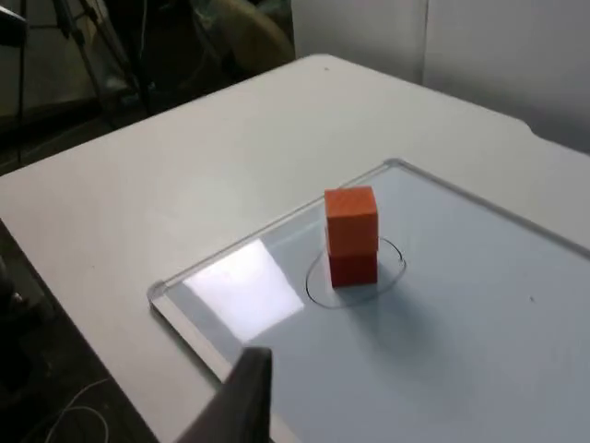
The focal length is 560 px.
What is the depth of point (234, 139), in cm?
90.0
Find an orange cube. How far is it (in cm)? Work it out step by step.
Position in the image: (351, 207)
Opposite edges: (350, 188), (353, 255)
Apparent size = √((353 - 350)² + (255 - 188)²) = 67 px
Physical size ≈ 6.8 cm
Depth = focal length × physical size / apparent size = 560 × 6.8 / 67 = 56.8 cm
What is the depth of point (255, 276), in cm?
63.2
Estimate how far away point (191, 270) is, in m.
0.65
